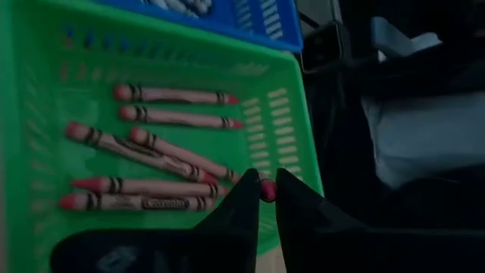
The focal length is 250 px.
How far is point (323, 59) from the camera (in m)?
0.243
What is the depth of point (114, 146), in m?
0.130
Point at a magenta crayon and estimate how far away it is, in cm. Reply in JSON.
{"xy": [81, 133], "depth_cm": 12.1}
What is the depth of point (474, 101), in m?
0.508
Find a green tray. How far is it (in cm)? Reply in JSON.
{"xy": [59, 75], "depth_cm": 11.8}
